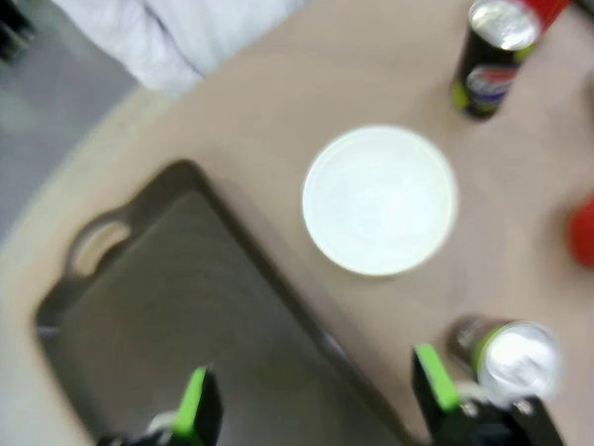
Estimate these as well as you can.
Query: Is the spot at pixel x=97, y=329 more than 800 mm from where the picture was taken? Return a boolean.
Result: false
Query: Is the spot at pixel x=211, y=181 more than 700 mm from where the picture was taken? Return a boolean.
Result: false
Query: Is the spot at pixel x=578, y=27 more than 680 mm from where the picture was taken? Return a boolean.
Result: false
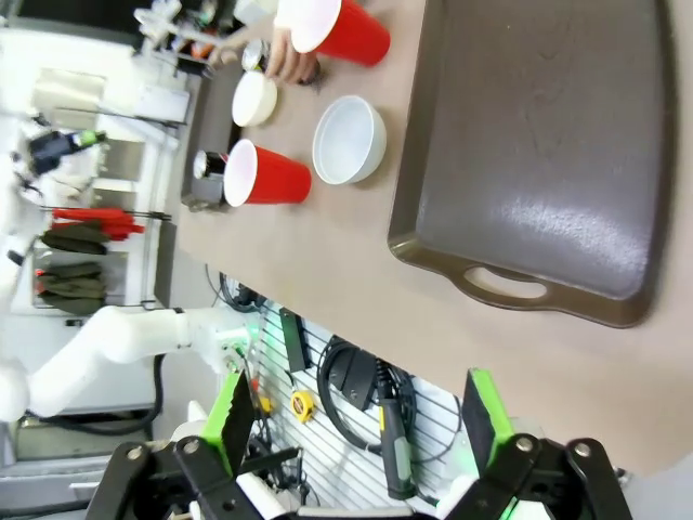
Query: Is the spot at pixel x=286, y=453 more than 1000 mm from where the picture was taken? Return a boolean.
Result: false
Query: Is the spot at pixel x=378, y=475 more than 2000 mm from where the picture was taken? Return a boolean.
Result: false
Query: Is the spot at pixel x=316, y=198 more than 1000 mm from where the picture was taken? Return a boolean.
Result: false
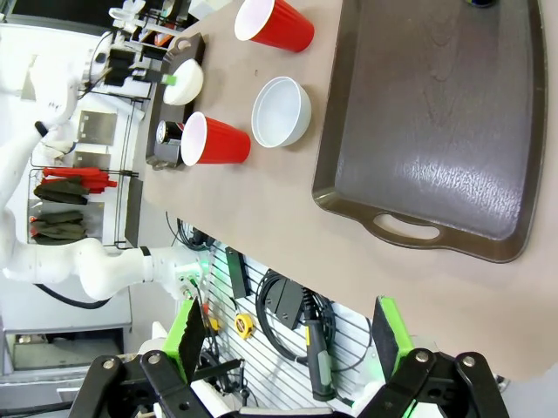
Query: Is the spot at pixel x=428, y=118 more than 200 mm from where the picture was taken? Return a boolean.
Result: true
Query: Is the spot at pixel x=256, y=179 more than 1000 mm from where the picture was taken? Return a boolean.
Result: false
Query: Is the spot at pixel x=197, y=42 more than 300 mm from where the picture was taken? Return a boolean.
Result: true
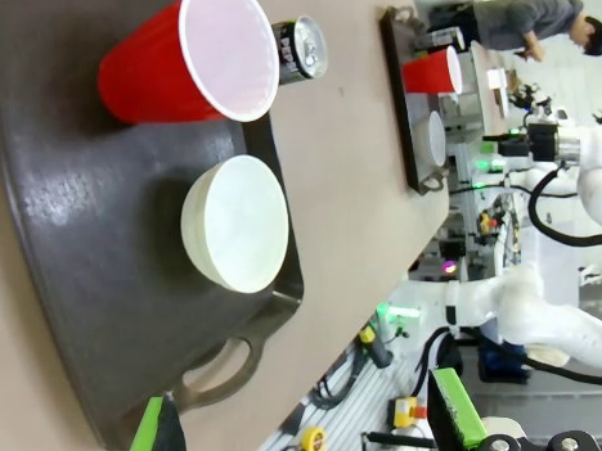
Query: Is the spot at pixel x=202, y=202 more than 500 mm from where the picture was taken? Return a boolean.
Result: false
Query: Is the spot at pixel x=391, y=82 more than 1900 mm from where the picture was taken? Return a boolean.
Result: false
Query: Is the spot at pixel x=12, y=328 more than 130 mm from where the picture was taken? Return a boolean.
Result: true
